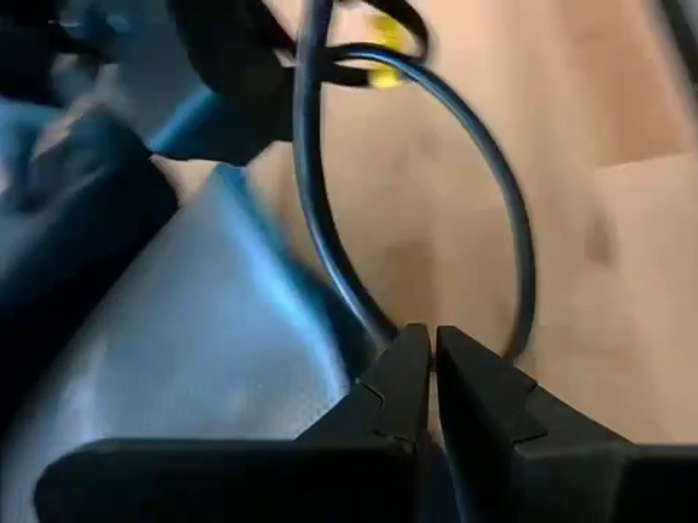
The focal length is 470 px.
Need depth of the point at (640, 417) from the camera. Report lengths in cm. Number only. 18.6
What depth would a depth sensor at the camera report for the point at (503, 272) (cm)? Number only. 23.5
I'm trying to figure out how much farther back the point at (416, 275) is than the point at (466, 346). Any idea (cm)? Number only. 16.2
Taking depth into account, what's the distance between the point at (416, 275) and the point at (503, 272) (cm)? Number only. 4.6
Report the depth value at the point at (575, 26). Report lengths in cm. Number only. 28.7
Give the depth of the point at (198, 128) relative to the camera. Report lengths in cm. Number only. 15.4
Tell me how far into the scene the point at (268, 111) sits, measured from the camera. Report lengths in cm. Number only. 16.2
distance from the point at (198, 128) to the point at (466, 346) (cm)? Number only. 11.2
